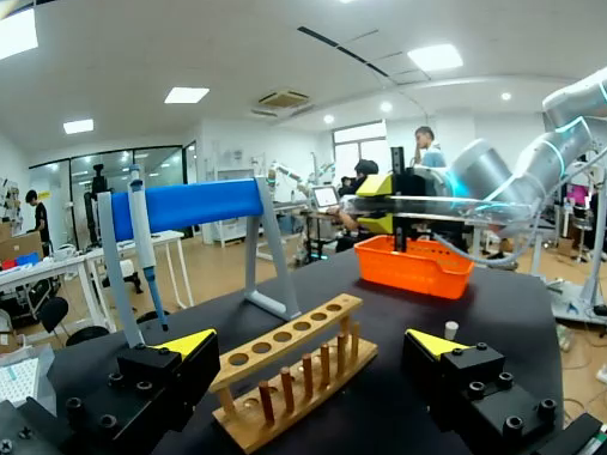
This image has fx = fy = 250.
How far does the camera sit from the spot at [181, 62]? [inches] ~89.6 in
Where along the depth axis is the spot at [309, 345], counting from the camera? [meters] ~0.382 m
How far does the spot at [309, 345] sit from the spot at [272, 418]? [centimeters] ~18.0 cm
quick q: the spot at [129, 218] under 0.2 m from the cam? Nope
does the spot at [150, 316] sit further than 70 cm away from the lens Yep
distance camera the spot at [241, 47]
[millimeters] ~2227 mm
